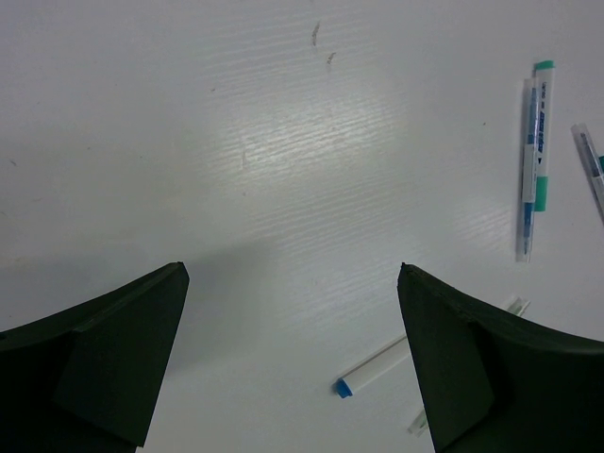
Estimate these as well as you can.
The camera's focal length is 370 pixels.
For alignment with the blue-capped pen near (377, 368), the direction of travel is right.
Right now, the teal pen near (530, 156) is 0.26 m from the gripper tips.
